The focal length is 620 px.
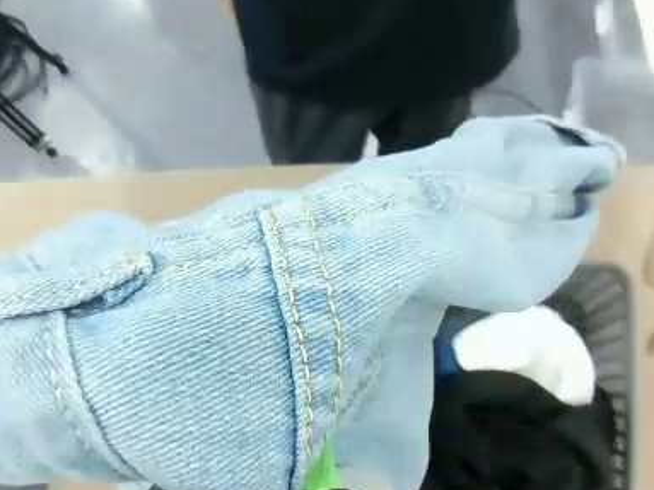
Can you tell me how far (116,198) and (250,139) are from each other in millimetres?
1010

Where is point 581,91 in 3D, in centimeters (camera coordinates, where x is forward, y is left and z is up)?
(151.1, -67.0, 40.8)

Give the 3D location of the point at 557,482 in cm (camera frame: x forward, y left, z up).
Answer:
(41.9, -17.4, -17.5)

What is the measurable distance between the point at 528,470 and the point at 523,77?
1464mm

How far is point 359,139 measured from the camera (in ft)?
2.906

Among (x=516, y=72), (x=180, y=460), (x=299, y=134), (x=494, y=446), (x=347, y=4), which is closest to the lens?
(x=180, y=460)

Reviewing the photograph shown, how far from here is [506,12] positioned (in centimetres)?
69.3

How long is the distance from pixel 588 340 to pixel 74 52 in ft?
6.030

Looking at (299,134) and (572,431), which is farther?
(299,134)

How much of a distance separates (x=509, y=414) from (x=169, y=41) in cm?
169.5

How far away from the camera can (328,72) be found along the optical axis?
2.368 feet

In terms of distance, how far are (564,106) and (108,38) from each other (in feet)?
4.658

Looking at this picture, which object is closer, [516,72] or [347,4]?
[347,4]

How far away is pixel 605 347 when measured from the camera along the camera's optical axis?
552 millimetres

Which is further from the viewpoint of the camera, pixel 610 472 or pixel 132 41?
pixel 132 41

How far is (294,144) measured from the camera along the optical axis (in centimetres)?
90.9

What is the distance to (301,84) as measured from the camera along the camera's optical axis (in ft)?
2.495

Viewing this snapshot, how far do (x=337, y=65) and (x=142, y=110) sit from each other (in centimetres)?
121.7

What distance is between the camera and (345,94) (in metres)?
0.764

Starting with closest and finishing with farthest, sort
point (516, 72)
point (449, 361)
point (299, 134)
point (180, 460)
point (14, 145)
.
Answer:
point (180, 460) < point (449, 361) < point (299, 134) < point (516, 72) < point (14, 145)

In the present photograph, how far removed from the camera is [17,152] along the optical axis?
178.7cm

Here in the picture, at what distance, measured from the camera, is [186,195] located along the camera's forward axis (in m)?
0.713

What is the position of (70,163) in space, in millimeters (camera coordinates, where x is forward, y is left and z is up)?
(1747, 765, 253)
